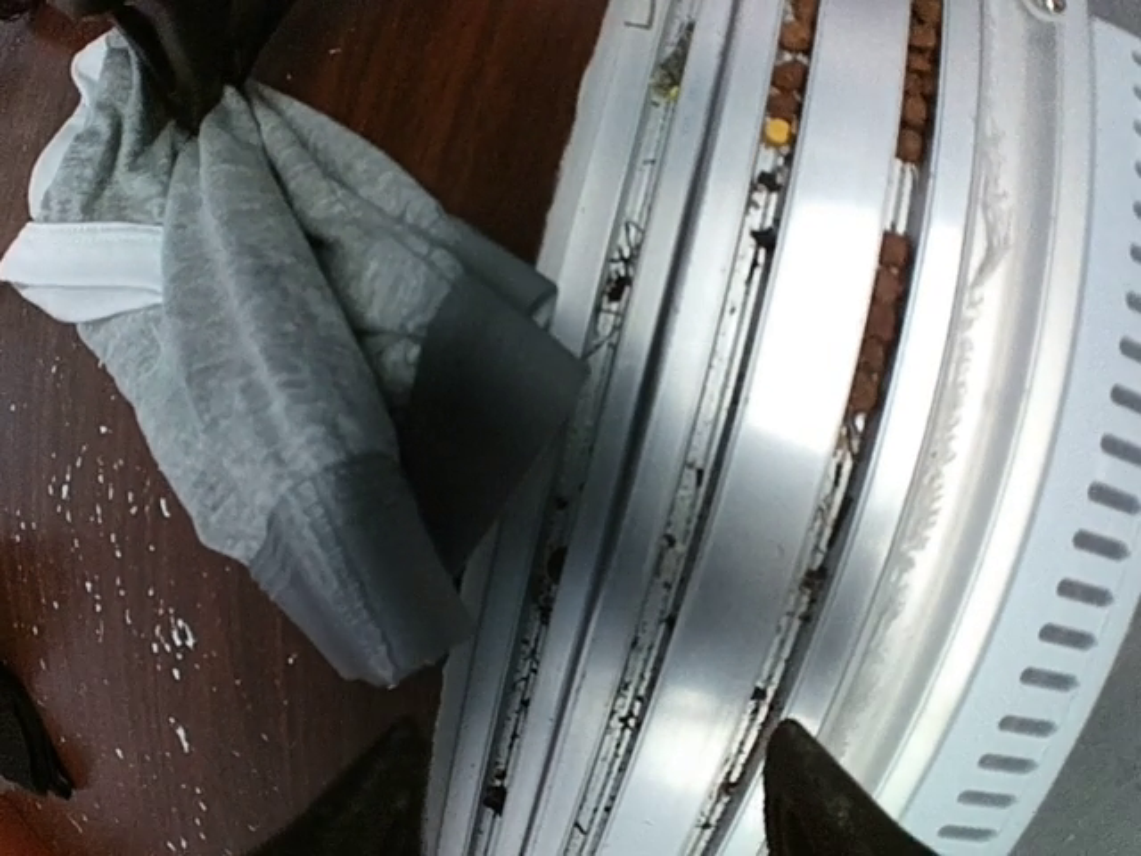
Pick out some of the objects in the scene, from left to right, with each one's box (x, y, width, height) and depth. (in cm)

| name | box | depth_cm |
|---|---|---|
| yellow kibble piece | [763, 118, 30, 30] | 11.5 |
| brown kibble piece | [767, 91, 33, 32] | 11.4 |
| brown kibble piece | [772, 59, 36, 34] | 11.3 |
| brown kibble piece | [779, 21, 34, 33] | 11.2 |
| brown kibble piece | [849, 371, 30, 43] | 11.6 |
| brown kibble piece | [858, 337, 32, 37] | 11.6 |
| brown kibble piece | [865, 301, 34, 41] | 11.5 |
| brown kibble piece | [872, 266, 32, 39] | 11.3 |
| brown kibble piece | [879, 234, 32, 37] | 11.1 |
| brown kibble piece | [897, 128, 28, 38] | 10.9 |
| brown kibble piece | [902, 96, 27, 34] | 10.7 |
| white slotted plastic panel | [904, 23, 237, 831] | 10.3 |
| brown kibble piece | [906, 71, 30, 27] | 10.7 |
| brown kibble piece | [907, 50, 27, 25] | 10.5 |
| brown kibble piece | [909, 25, 29, 25] | 10.4 |

